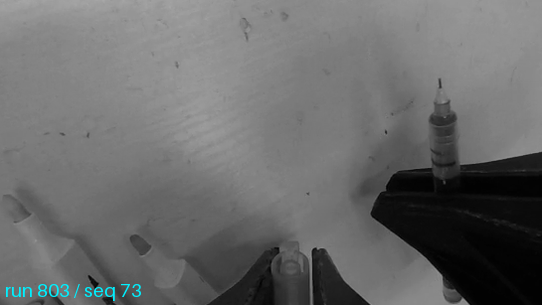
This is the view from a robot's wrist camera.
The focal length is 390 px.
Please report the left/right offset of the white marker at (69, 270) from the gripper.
My estimate is 6.8 cm to the left.

